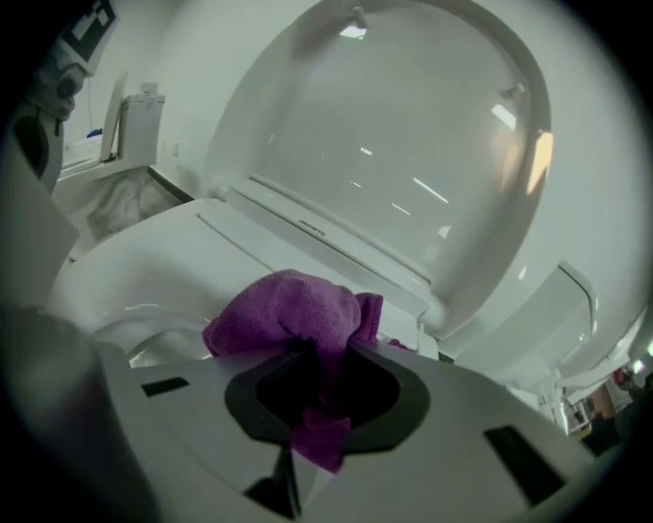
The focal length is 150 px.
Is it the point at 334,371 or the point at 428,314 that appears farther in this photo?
the point at 428,314

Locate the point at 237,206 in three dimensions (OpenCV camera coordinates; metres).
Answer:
(-0.126, -0.073, 0.187)

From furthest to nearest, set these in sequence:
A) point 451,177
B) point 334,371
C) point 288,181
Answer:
1. point 288,181
2. point 451,177
3. point 334,371

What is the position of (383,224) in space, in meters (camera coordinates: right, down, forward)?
(0.067, -0.046, 0.188)

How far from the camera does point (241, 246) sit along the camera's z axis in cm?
15.7

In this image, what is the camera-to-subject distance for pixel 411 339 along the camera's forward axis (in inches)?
5.95

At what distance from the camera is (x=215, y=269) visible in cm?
12.8

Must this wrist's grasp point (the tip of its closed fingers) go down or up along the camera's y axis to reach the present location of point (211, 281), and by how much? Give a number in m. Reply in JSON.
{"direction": "up", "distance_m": 0.034}

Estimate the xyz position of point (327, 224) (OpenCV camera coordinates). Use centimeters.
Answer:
(-0.4, -4.6, 19.5)

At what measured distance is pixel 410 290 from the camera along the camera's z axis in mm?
168

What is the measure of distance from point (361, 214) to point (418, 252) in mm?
90

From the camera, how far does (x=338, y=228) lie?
0.648 ft

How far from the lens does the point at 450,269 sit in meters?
0.177

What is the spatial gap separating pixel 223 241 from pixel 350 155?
18.0 cm

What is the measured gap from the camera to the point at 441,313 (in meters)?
0.169

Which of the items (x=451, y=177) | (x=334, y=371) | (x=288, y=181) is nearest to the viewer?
(x=334, y=371)

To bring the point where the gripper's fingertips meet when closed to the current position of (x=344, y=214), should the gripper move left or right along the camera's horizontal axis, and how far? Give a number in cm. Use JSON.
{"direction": "right", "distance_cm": 2.6}

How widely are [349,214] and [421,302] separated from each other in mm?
142

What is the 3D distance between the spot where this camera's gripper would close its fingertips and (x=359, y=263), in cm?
9.1

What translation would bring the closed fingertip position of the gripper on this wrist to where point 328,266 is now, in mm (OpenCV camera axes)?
(5, -46, 72)

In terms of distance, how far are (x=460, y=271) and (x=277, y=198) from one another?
267mm

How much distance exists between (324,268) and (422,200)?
0.144 metres

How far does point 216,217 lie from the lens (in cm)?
17.0

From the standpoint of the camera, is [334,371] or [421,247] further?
[421,247]

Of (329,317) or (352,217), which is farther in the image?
(352,217)

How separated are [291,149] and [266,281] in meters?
0.185

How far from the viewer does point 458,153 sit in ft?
0.427
